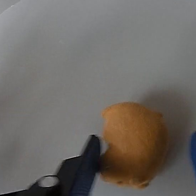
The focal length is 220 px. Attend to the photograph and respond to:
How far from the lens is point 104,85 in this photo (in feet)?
0.53

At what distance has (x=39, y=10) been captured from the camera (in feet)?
0.80

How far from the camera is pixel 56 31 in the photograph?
212mm

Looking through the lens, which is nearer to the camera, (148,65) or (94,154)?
(94,154)

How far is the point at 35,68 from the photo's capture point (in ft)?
0.64

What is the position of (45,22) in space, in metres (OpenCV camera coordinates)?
(-0.061, -0.081, 0.228)

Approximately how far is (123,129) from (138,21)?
11.6 cm

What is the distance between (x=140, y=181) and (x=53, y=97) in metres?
0.10

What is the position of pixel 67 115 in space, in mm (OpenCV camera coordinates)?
(-22, 13, 158)

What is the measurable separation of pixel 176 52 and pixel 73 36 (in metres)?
0.10

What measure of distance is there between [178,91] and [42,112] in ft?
0.33

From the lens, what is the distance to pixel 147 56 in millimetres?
161

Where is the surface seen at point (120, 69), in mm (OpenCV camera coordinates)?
(17, -22, 164)

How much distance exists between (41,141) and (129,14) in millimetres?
135

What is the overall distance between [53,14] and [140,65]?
13.0 cm

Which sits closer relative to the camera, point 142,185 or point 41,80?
point 142,185

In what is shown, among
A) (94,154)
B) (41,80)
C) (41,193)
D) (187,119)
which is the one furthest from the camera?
(41,80)

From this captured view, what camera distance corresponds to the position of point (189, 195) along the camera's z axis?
106 mm

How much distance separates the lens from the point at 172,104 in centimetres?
13.6

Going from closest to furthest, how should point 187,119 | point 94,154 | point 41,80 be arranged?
point 94,154 → point 187,119 → point 41,80

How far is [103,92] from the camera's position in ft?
0.52

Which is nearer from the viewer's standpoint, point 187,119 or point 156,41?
point 187,119

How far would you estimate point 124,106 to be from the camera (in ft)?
0.38
